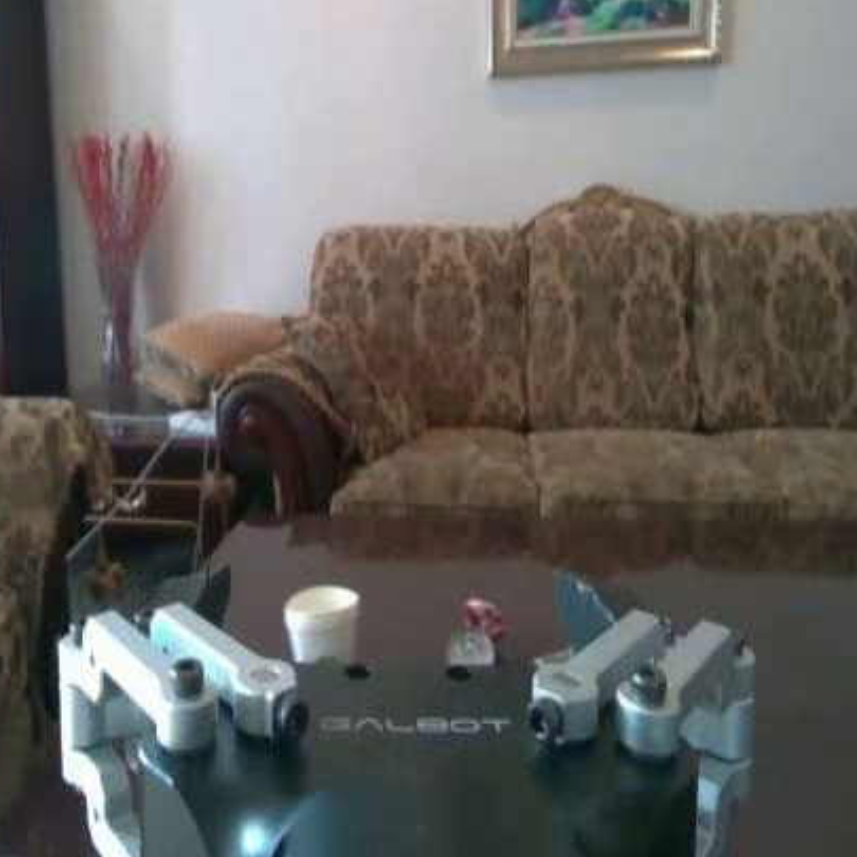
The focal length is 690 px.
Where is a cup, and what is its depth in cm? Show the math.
Position in the image: (318, 614)
Edge pixels: (286, 622), (355, 625)
Span in the image = √((355 - 286)² + (625 - 622)²) = 69 px
Actual span ≈ 7.6 cm
Depth = focal length · actual span / span in the image = 690 · 7.6 / 69 = 76.0 cm
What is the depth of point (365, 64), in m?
2.573
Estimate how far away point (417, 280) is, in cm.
229.6
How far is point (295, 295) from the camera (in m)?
2.675
